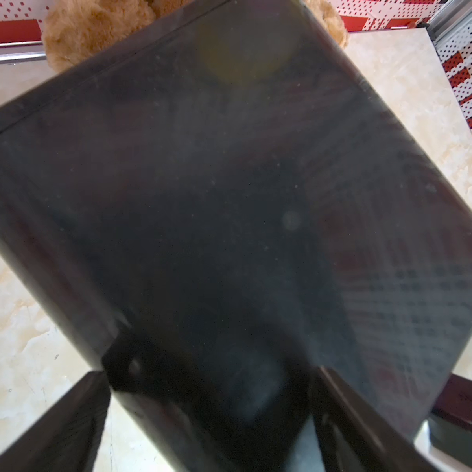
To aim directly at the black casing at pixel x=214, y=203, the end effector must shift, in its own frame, up.
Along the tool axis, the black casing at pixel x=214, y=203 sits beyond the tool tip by 39 millimetres.
